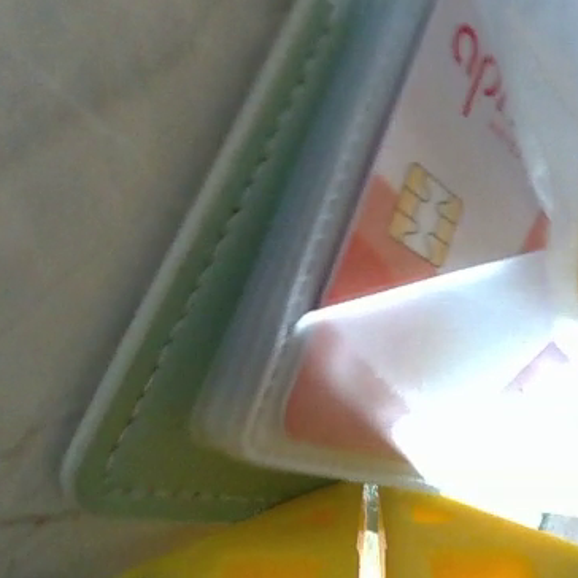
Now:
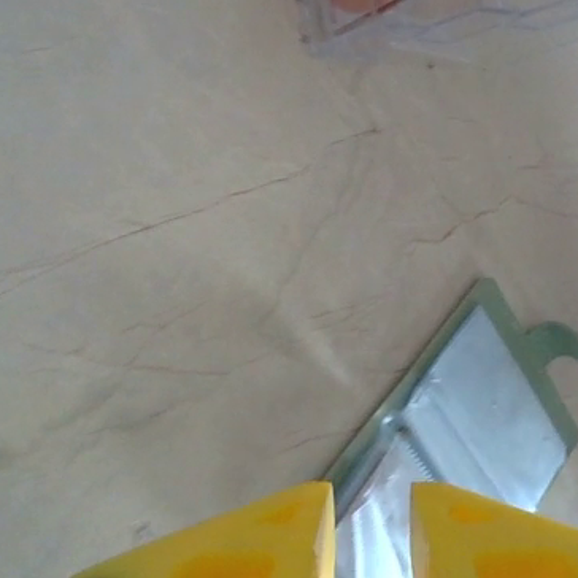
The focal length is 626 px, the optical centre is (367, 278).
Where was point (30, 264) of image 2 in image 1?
out of view
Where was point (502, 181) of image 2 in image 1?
out of view
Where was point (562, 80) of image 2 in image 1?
out of view
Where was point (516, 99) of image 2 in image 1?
out of view
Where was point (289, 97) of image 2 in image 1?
out of view
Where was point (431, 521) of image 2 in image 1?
on the gripper
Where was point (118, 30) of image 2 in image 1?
out of view
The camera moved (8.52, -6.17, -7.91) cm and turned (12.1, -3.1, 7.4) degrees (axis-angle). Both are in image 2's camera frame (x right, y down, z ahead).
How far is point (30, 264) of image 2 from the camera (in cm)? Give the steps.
Same point in image 1: out of view, so can't triangulate
Estimated depth ~ 16.1 cm
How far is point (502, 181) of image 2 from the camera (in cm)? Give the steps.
Same point in image 1: out of view, so can't triangulate
Estimated depth ~ 28.4 cm
